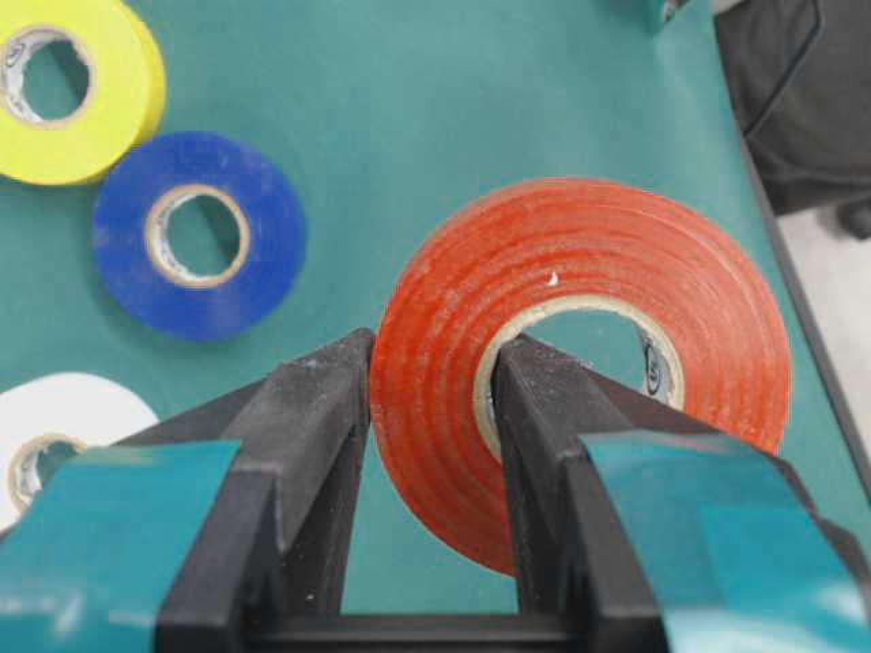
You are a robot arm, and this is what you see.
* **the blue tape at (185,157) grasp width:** 7.6 cm
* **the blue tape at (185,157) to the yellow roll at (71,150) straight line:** 4.1 cm
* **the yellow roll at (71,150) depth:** 31.0 cm
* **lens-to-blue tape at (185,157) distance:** 31.1 cm
